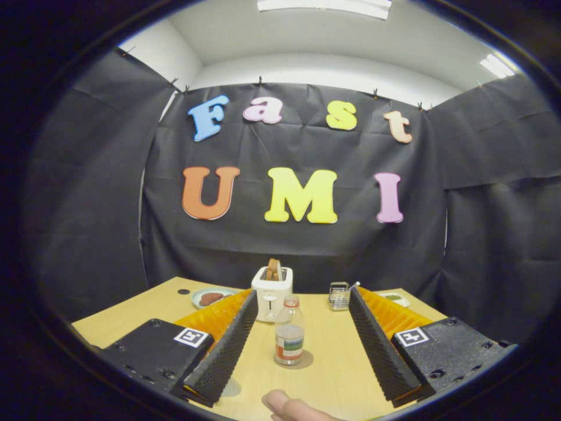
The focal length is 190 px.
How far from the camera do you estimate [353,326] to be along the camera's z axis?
438mm

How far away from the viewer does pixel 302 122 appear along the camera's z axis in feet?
3.222

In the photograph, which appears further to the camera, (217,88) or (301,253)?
(217,88)

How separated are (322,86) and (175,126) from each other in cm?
101.7

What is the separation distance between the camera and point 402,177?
2.913 feet

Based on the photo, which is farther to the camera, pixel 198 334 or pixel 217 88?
pixel 217 88

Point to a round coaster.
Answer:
(303,362)

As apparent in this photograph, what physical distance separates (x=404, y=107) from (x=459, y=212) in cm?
92.0

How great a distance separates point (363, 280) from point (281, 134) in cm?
98.0

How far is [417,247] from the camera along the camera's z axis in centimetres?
83.5

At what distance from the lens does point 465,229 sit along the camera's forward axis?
68.3 centimetres

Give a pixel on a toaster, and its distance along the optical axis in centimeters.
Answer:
(272,292), 49.8 centimeters

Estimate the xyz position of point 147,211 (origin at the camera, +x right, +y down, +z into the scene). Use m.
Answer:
(-0.775, -0.004, 0.917)

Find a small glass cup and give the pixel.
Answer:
(339, 296)

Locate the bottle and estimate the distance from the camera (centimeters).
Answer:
[289,331], 28.0 centimeters

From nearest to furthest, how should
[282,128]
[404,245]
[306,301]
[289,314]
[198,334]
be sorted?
[198,334], [289,314], [306,301], [404,245], [282,128]

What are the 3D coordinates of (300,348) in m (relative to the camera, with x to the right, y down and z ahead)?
(0.028, 0.315, 0.285)

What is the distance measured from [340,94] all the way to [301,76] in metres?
0.359

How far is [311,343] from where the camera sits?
370 millimetres

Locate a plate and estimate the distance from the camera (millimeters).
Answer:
[198, 299], 603 millimeters

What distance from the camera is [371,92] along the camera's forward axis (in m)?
1.021

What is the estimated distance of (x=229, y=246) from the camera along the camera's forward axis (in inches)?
34.62

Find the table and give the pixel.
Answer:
[332, 374]
